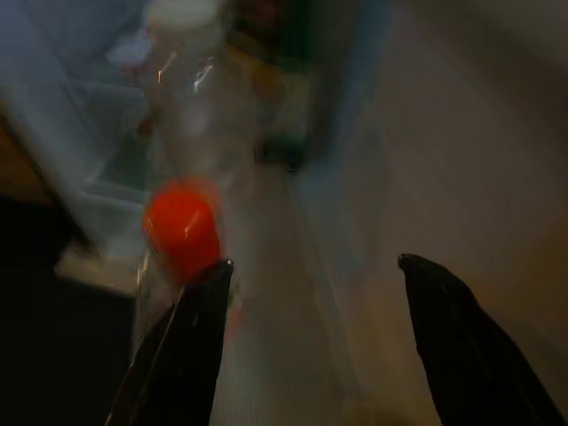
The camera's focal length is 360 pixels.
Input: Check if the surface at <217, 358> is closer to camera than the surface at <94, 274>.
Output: Yes
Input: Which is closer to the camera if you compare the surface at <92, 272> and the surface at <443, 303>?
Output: Looks like the surface at <443, 303>.
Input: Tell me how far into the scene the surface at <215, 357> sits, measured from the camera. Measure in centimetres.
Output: Maybe 8.8 centimetres.
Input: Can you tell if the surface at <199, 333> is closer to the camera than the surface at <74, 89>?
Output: Yes
